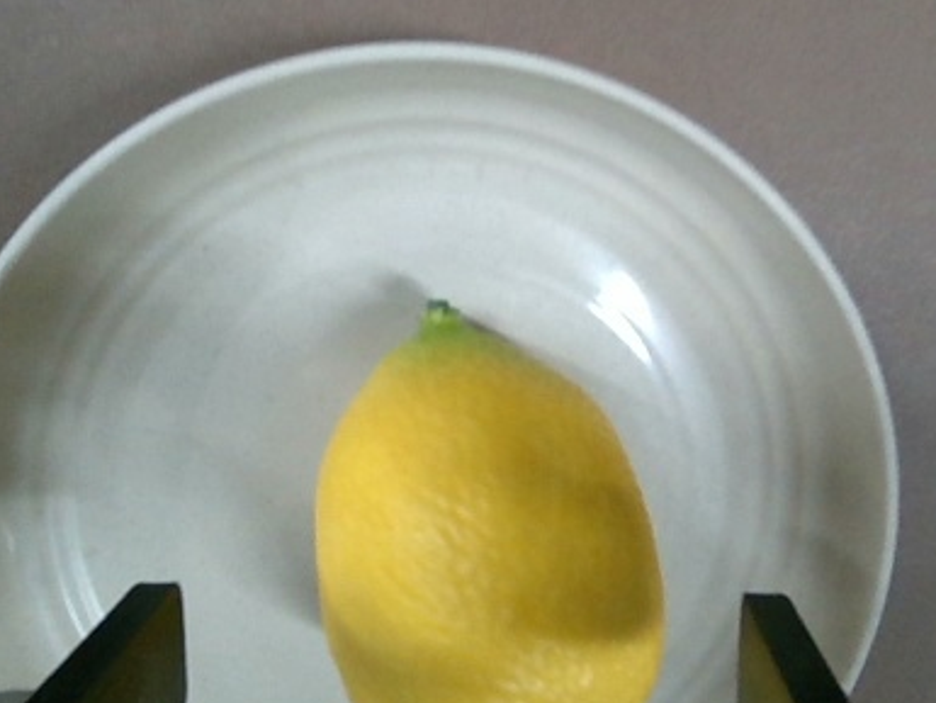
Projected onto the approach axis, the distance from the fingertips to the cream-beige plate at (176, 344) comes to 3.6 cm.
The lateral correction needed for the cream-beige plate is to the left.
You point straight at the lemon after moving 0.5 cm right and 1.5 cm up.
In end-effector coordinates, the vertical delta from the gripper's pointing axis to the cream-beige plate is 4.6 cm up.
